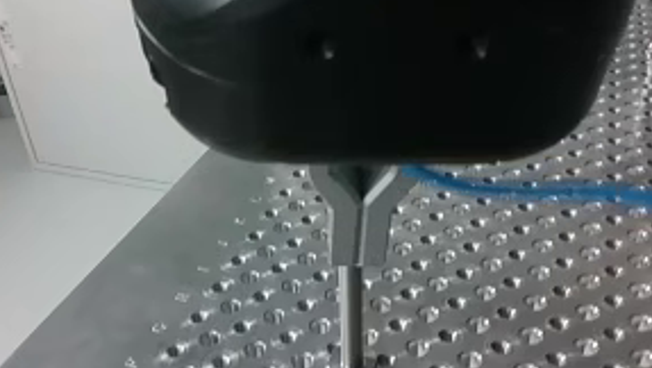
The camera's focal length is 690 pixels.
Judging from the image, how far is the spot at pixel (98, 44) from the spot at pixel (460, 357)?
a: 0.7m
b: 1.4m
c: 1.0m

b: 1.4m

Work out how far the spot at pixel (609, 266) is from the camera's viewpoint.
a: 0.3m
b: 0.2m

a: 0.3m

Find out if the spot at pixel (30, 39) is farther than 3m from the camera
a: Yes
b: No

b: No

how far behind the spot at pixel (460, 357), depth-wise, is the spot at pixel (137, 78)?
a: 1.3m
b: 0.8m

a: 1.3m

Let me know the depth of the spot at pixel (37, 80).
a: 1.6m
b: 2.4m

a: 1.6m

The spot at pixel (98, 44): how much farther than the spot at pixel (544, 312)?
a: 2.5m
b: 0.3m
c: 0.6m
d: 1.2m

d: 1.2m

